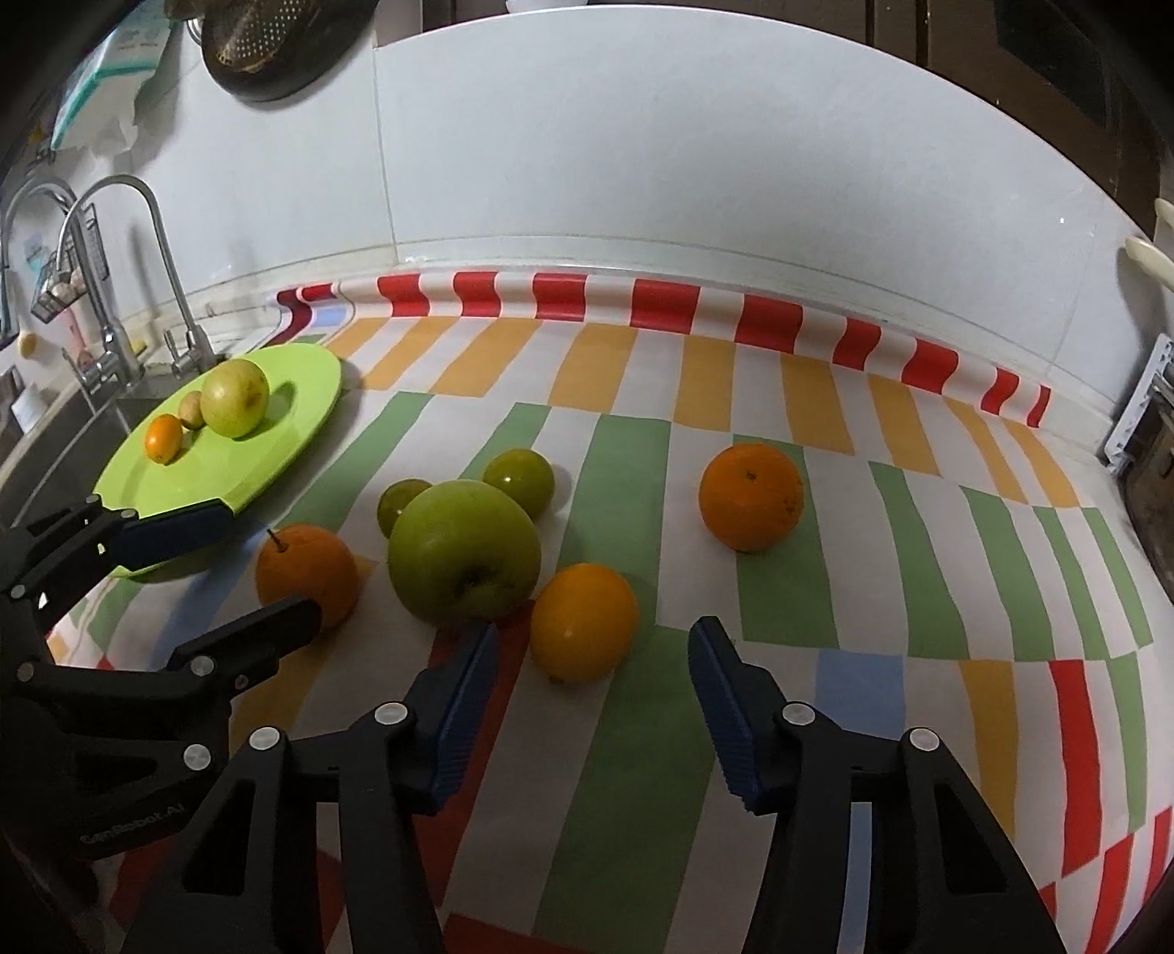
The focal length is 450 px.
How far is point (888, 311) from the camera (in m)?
0.262
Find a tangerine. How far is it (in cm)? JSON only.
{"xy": [752, 488], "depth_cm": 15.5}
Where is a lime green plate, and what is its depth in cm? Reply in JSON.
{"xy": [213, 465], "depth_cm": 20.5}
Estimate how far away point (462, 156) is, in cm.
25.0
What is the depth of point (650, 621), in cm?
15.3
